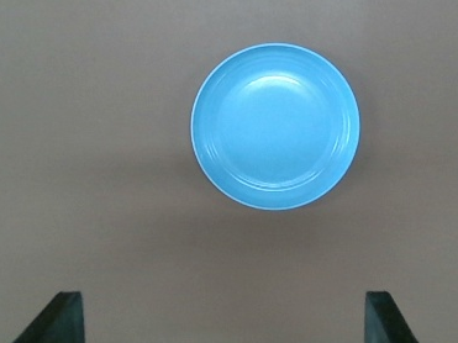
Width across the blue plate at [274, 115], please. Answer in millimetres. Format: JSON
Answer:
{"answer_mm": 194}
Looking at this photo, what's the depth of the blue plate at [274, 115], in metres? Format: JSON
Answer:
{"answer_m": 0.575}
